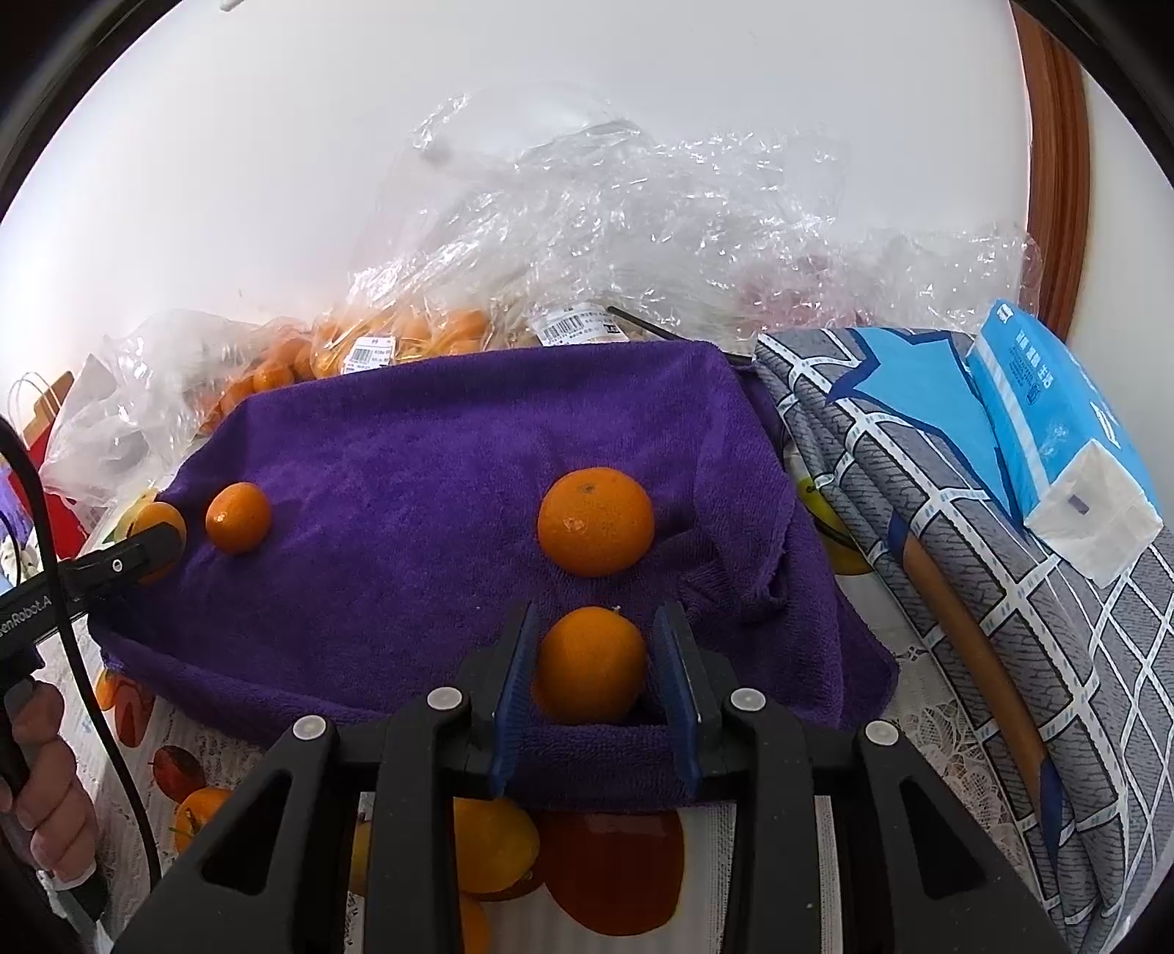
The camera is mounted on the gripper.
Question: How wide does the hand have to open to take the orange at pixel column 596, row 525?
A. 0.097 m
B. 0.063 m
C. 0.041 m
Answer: C.

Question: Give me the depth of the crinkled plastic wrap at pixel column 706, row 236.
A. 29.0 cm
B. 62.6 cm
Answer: A.

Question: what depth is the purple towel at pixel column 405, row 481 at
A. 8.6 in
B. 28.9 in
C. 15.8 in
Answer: A.

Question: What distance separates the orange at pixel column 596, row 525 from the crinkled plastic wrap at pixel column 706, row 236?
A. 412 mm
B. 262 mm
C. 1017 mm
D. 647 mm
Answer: B.

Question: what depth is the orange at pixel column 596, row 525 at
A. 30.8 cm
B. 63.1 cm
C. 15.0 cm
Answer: C.

